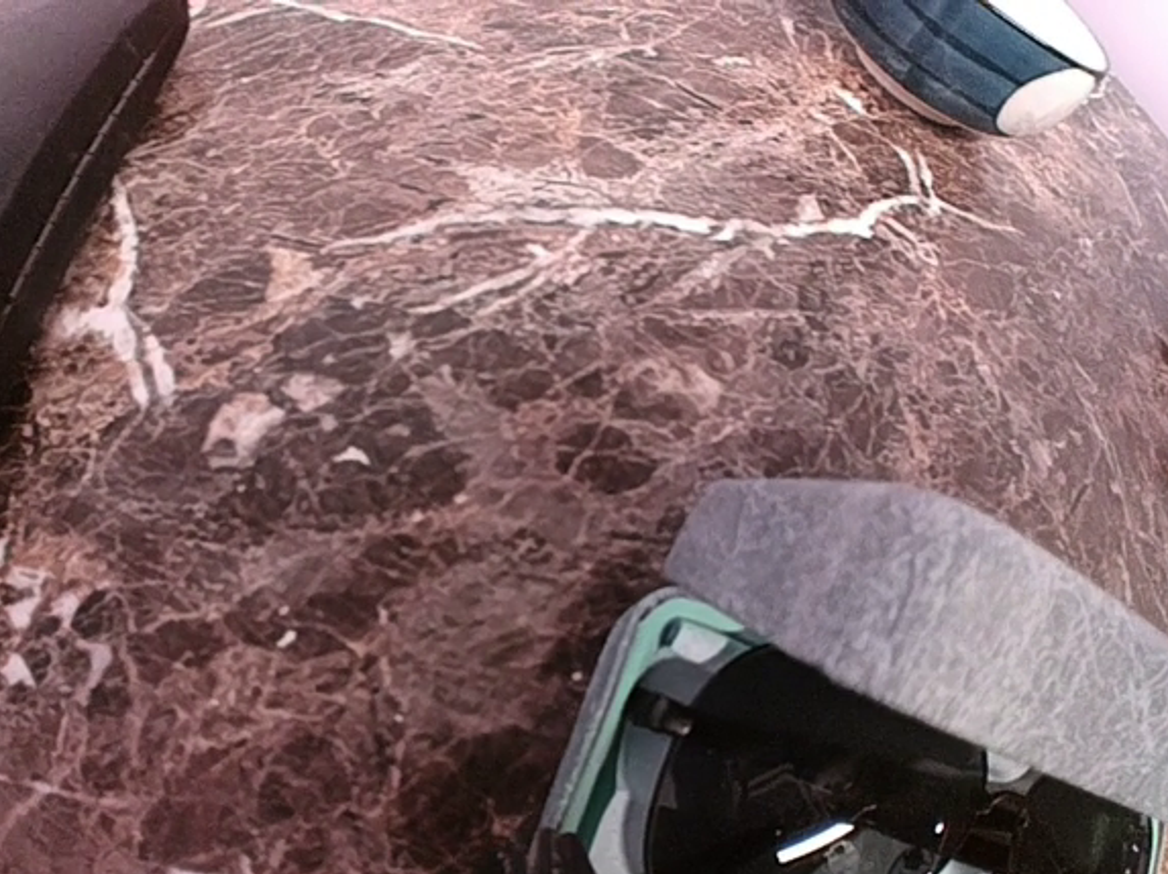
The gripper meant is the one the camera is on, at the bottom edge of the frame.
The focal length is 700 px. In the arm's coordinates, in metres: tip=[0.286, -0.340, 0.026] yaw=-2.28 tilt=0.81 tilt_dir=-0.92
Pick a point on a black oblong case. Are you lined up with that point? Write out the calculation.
Black oblong case: at (5, 204)
Going straight down, the gripper lands at: (513, 847)
Offset right in the image ≈ -0.099 m
Offset up in the image ≈ 0.103 m
Image right, in the arm's axes = (cos(yaw), sin(yaw)) = (cos(-2.28), sin(-2.28)) = (-0.651, -0.759)
Image up, in the arm's axes = (-sin(yaw), cos(yaw)) = (0.759, -0.651)
Move = offset right · image right + offset up · image up = -0.099 · (-0.651, -0.759) + 0.103 · (0.759, -0.651) = (0.143, 0.008) m
New position = tip + move = (0.286, -0.340) + (0.143, 0.008) = (0.429, -0.332) m
Length of the move = √(0.143² + 0.008²) = 0.143 m
Lined up (within 0.02 m)? 0.143 ≥ 0.02, so no
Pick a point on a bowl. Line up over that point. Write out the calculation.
Bowl: at (973, 51)
Going straight down, the gripper lands at: (513, 847)
Offset right in the image ≈ 0.139 m
Offset up in the image ≈ 0.199 m
Image right, in the arm's axes = (cos(yaw), sin(yaw)) = (cos(-2.28), sin(-2.28)) = (-0.651, -0.759)
Image up, in the arm's axes = (-sin(yaw), cos(yaw)) = (0.759, -0.651)
Move = offset right · image right + offset up · image up = 0.139 · (-0.651, -0.759) + 0.199 · (0.759, -0.651) = (0.061, -0.235) m
New position = tip + move = (0.286, -0.340) + (0.061, -0.235) = (0.347, -0.575) m
Length of the move = √(0.061² + (-0.235)²) = 0.243 m
Lined up to begin with (within 0.02 m)? 0.243 ≥ 0.02, so no
